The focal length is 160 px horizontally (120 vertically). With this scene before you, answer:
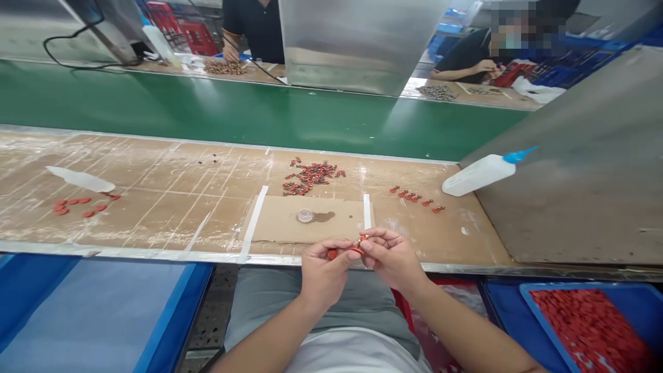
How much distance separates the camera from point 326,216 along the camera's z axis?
389mm

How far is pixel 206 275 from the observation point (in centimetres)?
50.1

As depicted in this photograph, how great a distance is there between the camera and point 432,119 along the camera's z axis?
102.8cm

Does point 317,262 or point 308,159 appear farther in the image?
point 308,159

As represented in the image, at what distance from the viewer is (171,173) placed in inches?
17.74

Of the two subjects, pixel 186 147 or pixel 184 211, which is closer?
pixel 184 211

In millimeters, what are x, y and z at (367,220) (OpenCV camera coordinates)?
(99, 97, 394)

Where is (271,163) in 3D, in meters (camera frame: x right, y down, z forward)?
(-0.166, -0.106, 0.488)

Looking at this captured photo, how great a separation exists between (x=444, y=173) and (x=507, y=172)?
0.169 m

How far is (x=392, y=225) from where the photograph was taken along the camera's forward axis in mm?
397

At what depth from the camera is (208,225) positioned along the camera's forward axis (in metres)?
0.370

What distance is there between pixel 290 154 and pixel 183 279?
1.699ft

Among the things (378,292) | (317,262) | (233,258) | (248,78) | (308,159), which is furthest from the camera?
(248,78)

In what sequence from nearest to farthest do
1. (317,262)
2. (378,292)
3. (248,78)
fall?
(317,262) < (378,292) < (248,78)

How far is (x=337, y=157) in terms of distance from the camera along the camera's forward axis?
52.4 centimetres

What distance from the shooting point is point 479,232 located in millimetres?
414

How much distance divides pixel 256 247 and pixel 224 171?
0.978 ft

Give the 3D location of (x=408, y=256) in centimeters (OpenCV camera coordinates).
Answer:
(11.3, 12.1, 22.5)

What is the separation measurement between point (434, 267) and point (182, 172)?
2.329 ft

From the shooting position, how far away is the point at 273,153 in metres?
0.515

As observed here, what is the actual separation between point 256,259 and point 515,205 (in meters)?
0.615

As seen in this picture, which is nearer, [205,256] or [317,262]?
[317,262]

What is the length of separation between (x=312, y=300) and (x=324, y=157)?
0.449 meters
